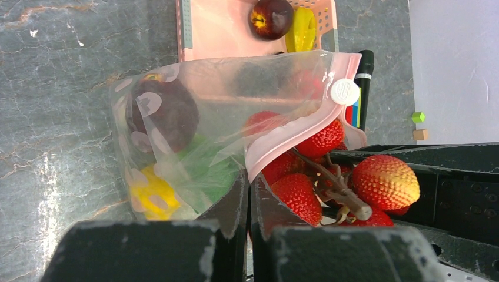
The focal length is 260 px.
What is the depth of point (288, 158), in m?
0.20
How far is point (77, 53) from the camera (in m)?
0.33
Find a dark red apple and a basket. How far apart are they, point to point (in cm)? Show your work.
Dark red apple: at (270, 17), depth ≈ 42.8 cm
Basket: at (215, 35), depth ≈ 43.4 cm
Offset across the image ≈ 9.8 cm
Depth offset = 43.4 - 42.8 = 0.6 cm
Straight-line distance = sqrt(offset across the image^2 + depth offset^2) = sqrt(9.8^2 + 0.6^2) = 9.8 cm
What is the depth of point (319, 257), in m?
0.03
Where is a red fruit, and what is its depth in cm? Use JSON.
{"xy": [319, 145], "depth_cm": 18.3}
